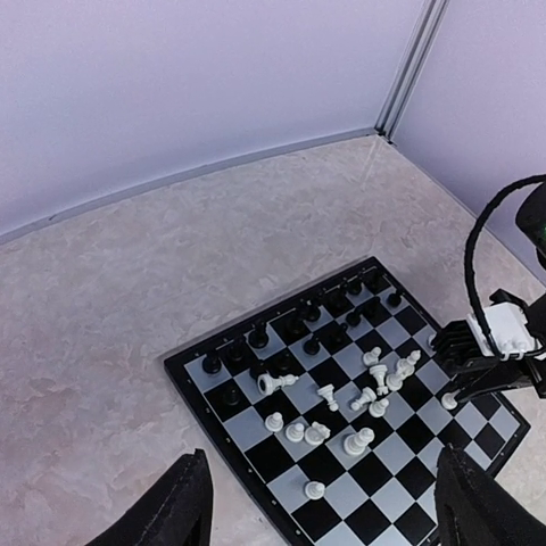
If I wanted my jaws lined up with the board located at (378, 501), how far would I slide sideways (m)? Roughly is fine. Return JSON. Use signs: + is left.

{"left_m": -0.05}

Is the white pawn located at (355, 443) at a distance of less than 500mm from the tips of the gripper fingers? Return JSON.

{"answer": true}

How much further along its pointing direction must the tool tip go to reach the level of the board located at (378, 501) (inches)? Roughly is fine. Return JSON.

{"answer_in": 5}

